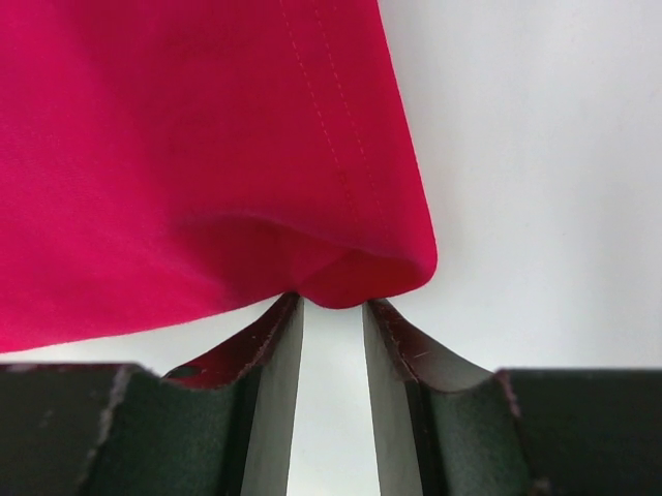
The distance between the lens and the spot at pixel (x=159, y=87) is 4 inches.
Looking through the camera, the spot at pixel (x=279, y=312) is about 5 inches away.
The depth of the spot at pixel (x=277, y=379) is 3 inches.
